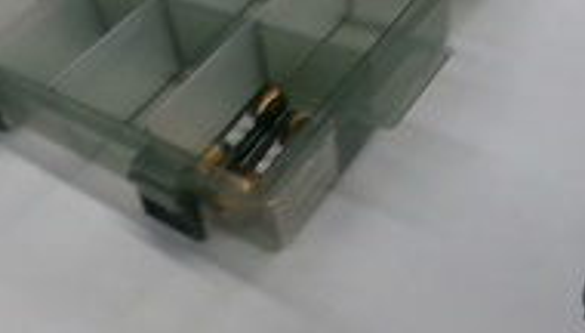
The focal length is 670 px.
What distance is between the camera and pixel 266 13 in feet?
0.84

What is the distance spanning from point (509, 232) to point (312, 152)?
0.07 m

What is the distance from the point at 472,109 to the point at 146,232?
0.427 feet

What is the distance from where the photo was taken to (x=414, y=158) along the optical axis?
0.25 metres

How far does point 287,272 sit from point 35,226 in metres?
0.10

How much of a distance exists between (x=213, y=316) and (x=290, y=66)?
0.10 m

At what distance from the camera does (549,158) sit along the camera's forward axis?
0.24 meters

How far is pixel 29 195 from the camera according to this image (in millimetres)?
261

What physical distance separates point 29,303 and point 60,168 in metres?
0.06

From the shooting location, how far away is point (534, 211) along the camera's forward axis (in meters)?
0.23

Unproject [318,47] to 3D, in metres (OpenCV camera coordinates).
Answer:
(0.008, -0.041, 0.238)

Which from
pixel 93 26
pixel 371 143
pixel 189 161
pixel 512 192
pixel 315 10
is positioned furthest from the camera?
pixel 93 26

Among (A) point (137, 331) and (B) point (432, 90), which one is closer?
(A) point (137, 331)

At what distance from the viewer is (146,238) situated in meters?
0.24

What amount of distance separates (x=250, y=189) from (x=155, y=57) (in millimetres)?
108

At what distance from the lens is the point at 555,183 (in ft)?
0.77

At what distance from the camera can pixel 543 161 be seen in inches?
9.50

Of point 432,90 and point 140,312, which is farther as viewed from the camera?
point 432,90

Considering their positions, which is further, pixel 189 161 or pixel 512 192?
pixel 512 192

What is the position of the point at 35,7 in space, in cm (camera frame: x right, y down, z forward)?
(-11.0, -6.8, 27.8)

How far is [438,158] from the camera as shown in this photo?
248mm

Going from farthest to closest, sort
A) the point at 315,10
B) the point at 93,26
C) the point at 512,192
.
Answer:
the point at 93,26 → the point at 315,10 → the point at 512,192

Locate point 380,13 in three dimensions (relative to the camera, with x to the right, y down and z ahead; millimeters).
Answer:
(37, -66, 302)
